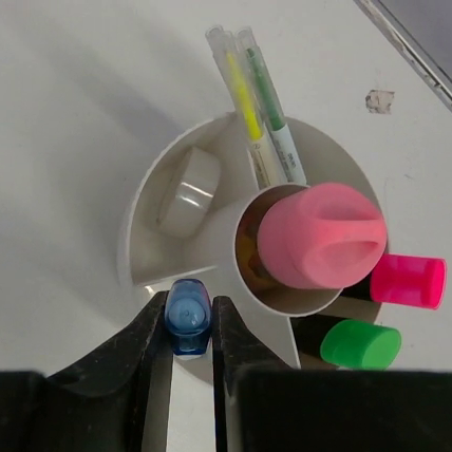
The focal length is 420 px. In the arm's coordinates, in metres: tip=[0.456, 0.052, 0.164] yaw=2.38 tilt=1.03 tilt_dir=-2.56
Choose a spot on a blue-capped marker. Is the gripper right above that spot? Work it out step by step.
Blue-capped marker: at (188, 313)
Going straight down, the gripper lands at: (129, 301)
Error right in the picture ≈ -0.010 m (measured in the arm's xy plane; from this camera angle, the point appears right of the landing spot)
Error up in the picture ≈ -0.003 m
Picture right, in the arm's axes = (cos(yaw), sin(yaw)) = (cos(2.38), sin(2.38)) = (-0.724, 0.690)
Picture up, in the arm's axes = (-sin(yaw), cos(yaw)) = (-0.690, -0.724)
Move = error right * picture right + error up * picture up = -0.010 * (-0.724, 0.690) + (-0.003) * (-0.690, -0.724) = (0.009, -0.005) m
Goal = tip + move = (0.456, 0.052) + (0.009, -0.005) = (0.465, 0.047) m
Distance to move = sqrt(0.009^2 + (-0.005)^2) = 0.010 m
Lined up (within 0.02 m)? 0.010 < 0.02, so yes
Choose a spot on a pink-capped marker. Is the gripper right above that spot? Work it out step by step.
Pink-capped marker: at (408, 281)
Going straight down, the gripper lands at: (129, 301)
Error right in the picture ≈ 0.118 m
Error up in the picture ≈ 0.010 m
Picture right, in the arm's axes = (cos(yaw), sin(yaw)) = (cos(2.38), sin(2.38)) = (-0.724, 0.690)
Picture up, in the arm's axes = (-sin(yaw), cos(yaw)) = (-0.690, -0.724)
Move = error right * picture right + error up * picture up = 0.118 * (-0.724, 0.690) + 0.010 * (-0.690, -0.724) = (-0.092, 0.074) m
Goal = tip + move = (0.456, 0.052) + (-0.092, 0.074) = (0.364, 0.126) m
Distance to move = sqrt((-0.092)^2 + 0.074^2) = 0.118 m
Lined up (within 0.02 m)? 0.118 >= 0.02, so no
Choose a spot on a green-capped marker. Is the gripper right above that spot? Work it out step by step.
Green-capped marker: at (360, 345)
Going straight down, the gripper lands at: (129, 301)
Error right in the picture ≈ 0.084 m
Error up in the picture ≈ -0.020 m
Picture right, in the arm's axes = (cos(yaw), sin(yaw)) = (cos(2.38), sin(2.38)) = (-0.724, 0.690)
Picture up, in the arm's axes = (-sin(yaw), cos(yaw)) = (-0.690, -0.724)
Move = error right * picture right + error up * picture up = 0.084 * (-0.724, 0.690) + (-0.020) * (-0.690, -0.724) = (-0.047, 0.072) m
Goal = tip + move = (0.456, 0.052) + (-0.047, 0.072) = (0.409, 0.124) m
Distance to move = sqrt((-0.047)^2 + 0.072^2) = 0.086 m
Lined up (within 0.02 m)? 0.086 >= 0.02, so no
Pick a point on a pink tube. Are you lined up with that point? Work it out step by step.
Pink tube: at (321, 236)
Going straight down, the gripper lands at: (129, 301)
Error right in the picture ≈ 0.042 m
Error up in the picture ≈ 0.024 m
Picture right, in the arm's axes = (cos(yaw), sin(yaw)) = (cos(2.38), sin(2.38)) = (-0.724, 0.690)
Picture up, in the arm's axes = (-sin(yaw), cos(yaw)) = (-0.690, -0.724)
Move = error right * picture right + error up * picture up = 0.042 * (-0.724, 0.690) + 0.024 * (-0.690, -0.724) = (-0.047, 0.012) m
Goal = tip + move = (0.456, 0.052) + (-0.047, 0.012) = (0.409, 0.064) m
Distance to move = sqrt((-0.047)^2 + 0.012^2) = 0.049 m
Lined up (within 0.02 m)? 0.049 >= 0.02, so no
